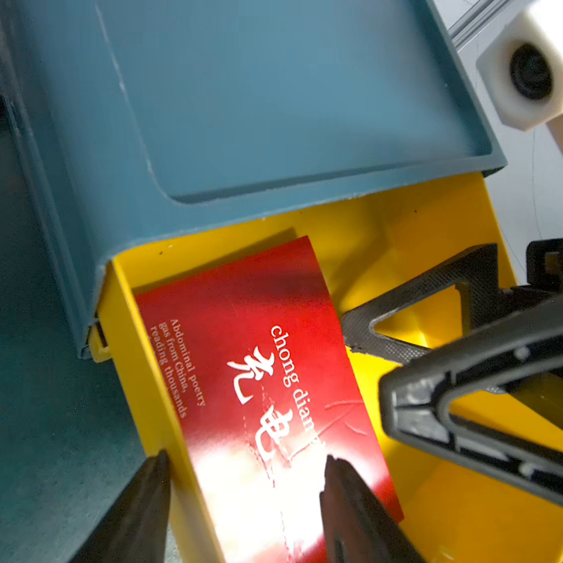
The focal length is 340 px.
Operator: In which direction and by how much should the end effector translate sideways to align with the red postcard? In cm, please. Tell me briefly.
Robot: From here, 0.3 cm to the left.
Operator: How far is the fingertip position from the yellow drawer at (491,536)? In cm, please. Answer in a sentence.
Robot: It's 16.5 cm.
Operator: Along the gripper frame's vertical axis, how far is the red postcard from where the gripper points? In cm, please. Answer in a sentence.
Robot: Moving 1.6 cm up aligns it.
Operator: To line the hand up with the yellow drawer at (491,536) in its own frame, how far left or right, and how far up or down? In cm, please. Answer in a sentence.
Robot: Shift 12.6 cm to the right and 9.9 cm down.
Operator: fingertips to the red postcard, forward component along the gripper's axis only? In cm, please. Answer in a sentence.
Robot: The red postcard is 4.9 cm ahead.
